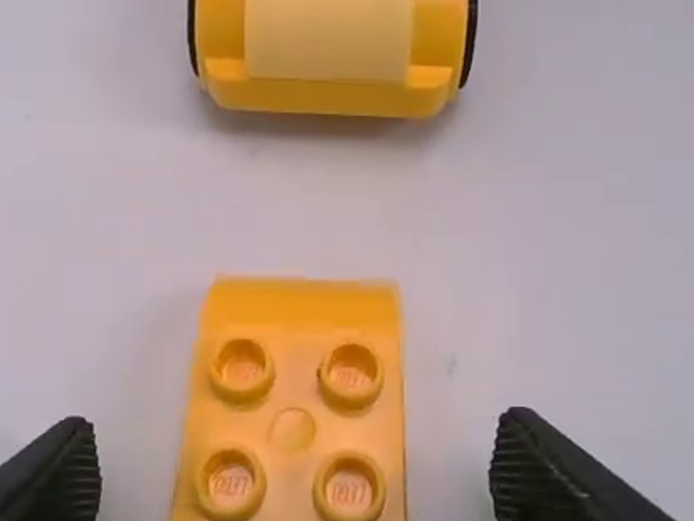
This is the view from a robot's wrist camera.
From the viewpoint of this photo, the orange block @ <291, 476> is 8.7 centimetres away.
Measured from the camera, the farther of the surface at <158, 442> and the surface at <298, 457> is the surface at <158, 442>.
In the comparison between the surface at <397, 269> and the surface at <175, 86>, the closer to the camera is the surface at <397, 269>.
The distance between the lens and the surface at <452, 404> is 12.0 centimetres.
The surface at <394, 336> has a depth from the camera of 9.9 centimetres.
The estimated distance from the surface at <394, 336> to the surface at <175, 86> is 9.1 centimetres.
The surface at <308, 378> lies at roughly 9.4 centimetres from the camera.
